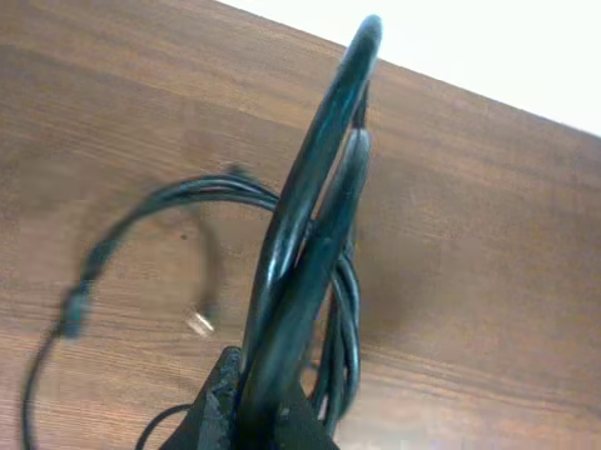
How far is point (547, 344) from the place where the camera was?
52.9 cm

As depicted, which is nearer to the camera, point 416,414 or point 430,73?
point 416,414

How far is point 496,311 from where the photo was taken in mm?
515

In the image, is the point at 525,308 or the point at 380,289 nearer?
the point at 380,289

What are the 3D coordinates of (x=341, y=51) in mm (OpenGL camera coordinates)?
(53, 231, -549)

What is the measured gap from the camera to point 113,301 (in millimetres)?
363

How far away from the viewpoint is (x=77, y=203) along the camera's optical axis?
0.38 m

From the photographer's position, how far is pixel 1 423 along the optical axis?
12.10 inches

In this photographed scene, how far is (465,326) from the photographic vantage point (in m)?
0.49

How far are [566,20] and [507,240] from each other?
0.26 metres

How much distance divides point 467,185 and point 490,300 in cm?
15.0

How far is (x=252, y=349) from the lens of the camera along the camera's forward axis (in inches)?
2.79

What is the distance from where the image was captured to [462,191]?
0.55 m

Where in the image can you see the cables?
(313, 213)

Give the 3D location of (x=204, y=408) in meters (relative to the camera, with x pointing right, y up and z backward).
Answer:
(-0.016, -0.030, -0.064)

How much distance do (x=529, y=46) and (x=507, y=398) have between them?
16.78 inches

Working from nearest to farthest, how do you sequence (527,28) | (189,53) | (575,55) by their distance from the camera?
(189,53) < (527,28) < (575,55)

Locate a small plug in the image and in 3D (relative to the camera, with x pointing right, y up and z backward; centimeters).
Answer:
(199, 324), at (-9.8, -9.6, -38.6)

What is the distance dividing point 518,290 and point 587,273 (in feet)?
0.42
